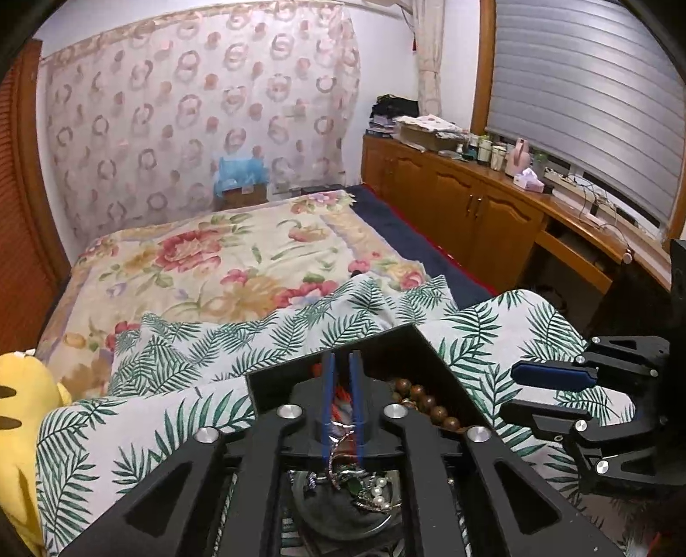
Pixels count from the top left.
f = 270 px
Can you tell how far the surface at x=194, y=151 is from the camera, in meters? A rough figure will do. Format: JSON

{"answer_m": 1.45}

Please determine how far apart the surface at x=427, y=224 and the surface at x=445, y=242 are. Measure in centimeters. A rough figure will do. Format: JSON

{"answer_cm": 18}

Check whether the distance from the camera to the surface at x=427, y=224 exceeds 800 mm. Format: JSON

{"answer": true}

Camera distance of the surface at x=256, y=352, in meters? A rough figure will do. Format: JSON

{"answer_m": 0.53}

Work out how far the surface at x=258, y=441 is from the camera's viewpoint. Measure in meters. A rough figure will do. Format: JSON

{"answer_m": 0.06}

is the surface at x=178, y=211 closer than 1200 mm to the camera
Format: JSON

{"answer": false}

